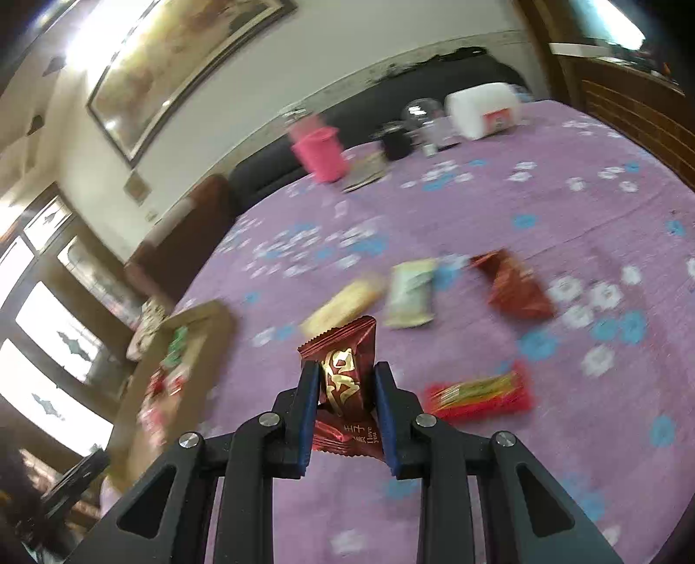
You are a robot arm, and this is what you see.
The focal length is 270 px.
### i need the depth for the white box at [482, 109]
~0.282 m.

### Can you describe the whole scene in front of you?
I'm looking across a table with a purple cloth patterned with white and blue flowers. My gripper is holding a shiny brownish-red wrapped item with gold markings, and several other wrapped items lie nearby, with a shallow cardboard box to the left. Further back are a pink cup and some other containers, with dark seating and a framed picture on the wall behind.

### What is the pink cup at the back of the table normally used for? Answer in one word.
Drinking

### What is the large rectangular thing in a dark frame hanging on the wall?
A framed picture

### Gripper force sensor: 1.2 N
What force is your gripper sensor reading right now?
1.2 N

